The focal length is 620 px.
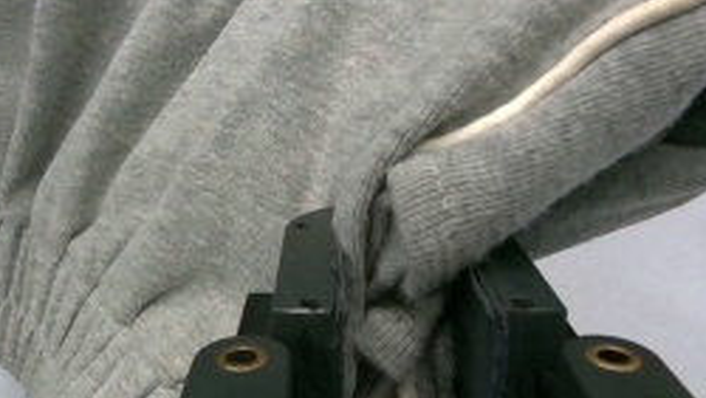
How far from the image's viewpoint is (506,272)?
0.081m

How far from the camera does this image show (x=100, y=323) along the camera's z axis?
0.434ft

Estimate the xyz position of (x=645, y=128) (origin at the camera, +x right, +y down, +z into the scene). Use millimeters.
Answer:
(37, -9, 78)

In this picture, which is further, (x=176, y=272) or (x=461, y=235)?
(x=176, y=272)

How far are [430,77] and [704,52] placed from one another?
3.3 centimetres

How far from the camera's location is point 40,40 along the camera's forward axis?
6.27 inches

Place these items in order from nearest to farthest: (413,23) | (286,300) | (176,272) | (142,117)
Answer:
(286,300) → (413,23) → (176,272) → (142,117)

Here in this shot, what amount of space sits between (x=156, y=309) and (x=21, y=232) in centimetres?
8.6

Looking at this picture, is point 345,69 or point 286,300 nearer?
point 286,300

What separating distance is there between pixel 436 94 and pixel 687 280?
166mm

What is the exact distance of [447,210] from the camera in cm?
8.0

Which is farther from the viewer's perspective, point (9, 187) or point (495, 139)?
point (9, 187)

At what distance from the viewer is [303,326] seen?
7.0cm

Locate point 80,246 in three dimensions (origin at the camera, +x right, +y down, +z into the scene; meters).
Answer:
(-0.068, 0.012, 0.151)

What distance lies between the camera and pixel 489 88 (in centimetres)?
8.2

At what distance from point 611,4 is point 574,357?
0.143 feet

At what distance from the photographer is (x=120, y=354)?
123 mm

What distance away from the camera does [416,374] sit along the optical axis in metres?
0.090

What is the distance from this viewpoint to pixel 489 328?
7.4 centimetres

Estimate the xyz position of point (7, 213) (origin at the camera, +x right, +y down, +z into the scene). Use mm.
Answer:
(-105, 4, 183)

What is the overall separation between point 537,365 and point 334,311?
2.5cm

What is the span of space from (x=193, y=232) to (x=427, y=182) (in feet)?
0.182

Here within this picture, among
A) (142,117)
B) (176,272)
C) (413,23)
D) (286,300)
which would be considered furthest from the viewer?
(142,117)
